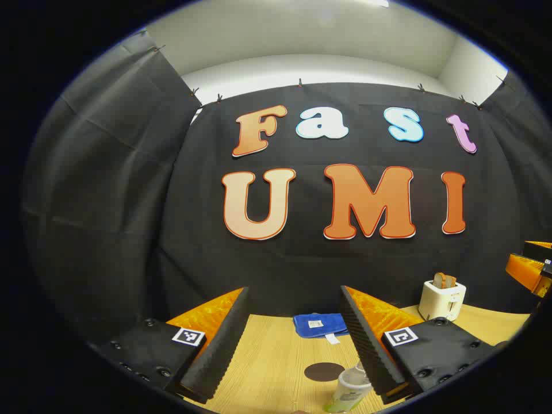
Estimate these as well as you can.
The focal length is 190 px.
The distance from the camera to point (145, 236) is 0.63 meters.
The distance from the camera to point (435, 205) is 0.53 meters.
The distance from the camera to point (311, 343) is 0.43 meters.
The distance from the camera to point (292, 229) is 0.66 meters.
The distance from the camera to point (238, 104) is 1.08 meters.
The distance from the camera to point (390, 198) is 0.58 meters.
